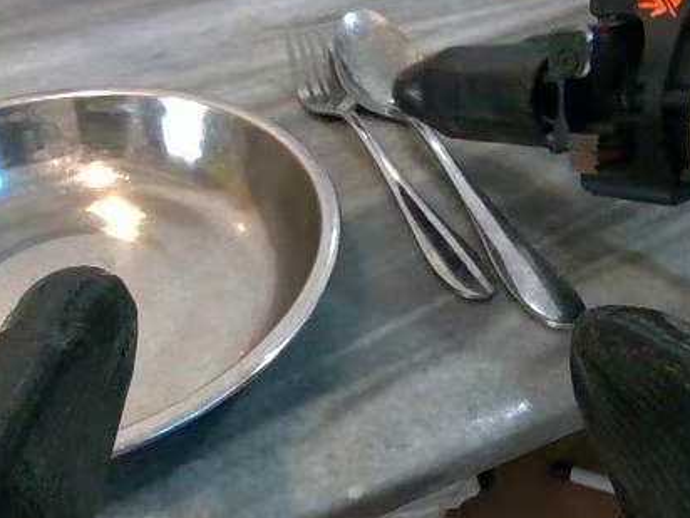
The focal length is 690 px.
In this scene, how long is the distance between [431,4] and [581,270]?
0.758 ft

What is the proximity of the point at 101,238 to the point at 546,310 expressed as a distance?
0.143 m

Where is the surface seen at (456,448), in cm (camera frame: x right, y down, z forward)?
(2.8, 4.7, 17.0)

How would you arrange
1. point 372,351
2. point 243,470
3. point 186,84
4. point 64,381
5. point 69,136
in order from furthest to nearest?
point 186,84, point 69,136, point 372,351, point 243,470, point 64,381

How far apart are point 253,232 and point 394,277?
4.7cm

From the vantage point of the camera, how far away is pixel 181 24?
1.209ft

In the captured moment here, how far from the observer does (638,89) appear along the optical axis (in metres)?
0.170

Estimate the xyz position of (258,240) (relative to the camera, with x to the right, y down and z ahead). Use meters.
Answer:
(-0.027, -0.006, 0.214)

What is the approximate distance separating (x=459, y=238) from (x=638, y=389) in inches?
5.70

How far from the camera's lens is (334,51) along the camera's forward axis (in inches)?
12.40

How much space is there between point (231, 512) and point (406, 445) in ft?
0.149

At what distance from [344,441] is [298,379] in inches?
0.89

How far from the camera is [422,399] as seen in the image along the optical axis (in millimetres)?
179

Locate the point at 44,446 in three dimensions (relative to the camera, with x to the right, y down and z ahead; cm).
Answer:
(-3.0, 1.9, 6.6)

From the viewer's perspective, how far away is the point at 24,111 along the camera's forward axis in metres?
0.228

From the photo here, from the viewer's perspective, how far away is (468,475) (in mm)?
173

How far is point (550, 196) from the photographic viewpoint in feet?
0.816

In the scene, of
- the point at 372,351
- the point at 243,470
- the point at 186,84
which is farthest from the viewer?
the point at 186,84

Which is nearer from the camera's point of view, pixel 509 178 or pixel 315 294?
pixel 315 294

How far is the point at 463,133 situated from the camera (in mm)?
229

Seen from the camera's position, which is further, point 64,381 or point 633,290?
point 633,290

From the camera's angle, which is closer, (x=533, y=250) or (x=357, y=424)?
(x=357, y=424)

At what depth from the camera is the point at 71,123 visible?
0.232 meters
